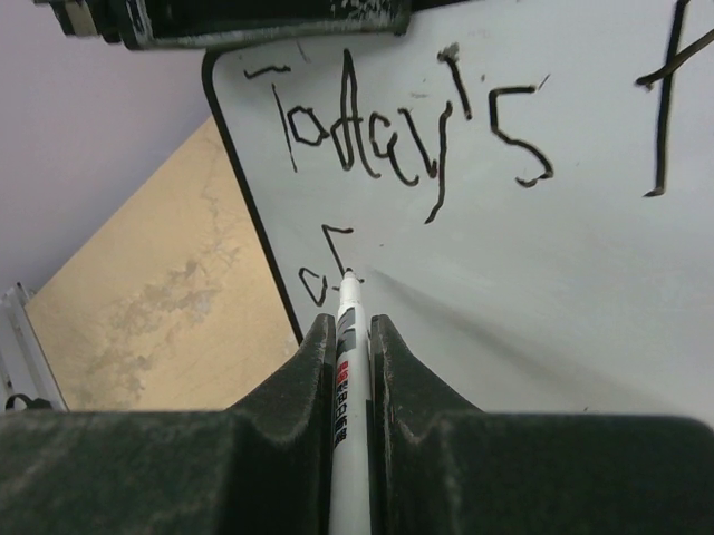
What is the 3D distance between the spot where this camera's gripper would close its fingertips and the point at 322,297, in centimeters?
11.1

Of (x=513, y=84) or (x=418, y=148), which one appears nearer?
(x=513, y=84)

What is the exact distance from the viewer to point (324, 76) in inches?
7.32

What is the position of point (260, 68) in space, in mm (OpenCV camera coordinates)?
(-39, -81, 199)

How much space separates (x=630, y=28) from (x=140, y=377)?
1.378 ft

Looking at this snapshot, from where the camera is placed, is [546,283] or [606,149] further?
[546,283]

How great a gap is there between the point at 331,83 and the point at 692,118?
4.71 inches

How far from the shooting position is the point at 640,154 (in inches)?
5.80

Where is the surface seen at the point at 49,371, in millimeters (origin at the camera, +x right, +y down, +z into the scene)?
(-301, 102, 471)

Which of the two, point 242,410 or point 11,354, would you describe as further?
point 11,354

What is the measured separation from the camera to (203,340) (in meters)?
0.408

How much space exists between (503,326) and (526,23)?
11.8cm

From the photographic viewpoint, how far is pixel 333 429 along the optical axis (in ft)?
0.341

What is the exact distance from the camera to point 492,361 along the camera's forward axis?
224 millimetres

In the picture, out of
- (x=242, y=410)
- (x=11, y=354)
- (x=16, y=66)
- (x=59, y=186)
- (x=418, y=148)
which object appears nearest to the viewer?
(x=242, y=410)

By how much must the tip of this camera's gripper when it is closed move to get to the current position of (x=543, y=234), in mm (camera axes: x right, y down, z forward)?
(69, -40, 29)

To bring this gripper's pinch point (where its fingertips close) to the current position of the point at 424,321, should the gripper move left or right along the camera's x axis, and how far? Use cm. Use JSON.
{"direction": "right", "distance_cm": 3.3}

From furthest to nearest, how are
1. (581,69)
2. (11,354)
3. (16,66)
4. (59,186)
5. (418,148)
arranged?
(59,186)
(11,354)
(16,66)
(418,148)
(581,69)

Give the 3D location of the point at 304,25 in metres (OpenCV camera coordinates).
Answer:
(-0.017, -0.078, 0.156)

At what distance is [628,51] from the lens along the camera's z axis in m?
0.135

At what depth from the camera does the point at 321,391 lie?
0.107m

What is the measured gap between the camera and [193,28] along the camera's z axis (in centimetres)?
15.3

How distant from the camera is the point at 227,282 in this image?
17.05 inches

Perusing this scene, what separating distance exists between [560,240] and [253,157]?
0.455 ft

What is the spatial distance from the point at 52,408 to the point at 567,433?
512 mm

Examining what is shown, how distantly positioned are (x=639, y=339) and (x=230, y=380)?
0.288m

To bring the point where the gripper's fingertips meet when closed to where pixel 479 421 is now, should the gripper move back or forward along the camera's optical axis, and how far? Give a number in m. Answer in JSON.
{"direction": "back", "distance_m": 0.110}
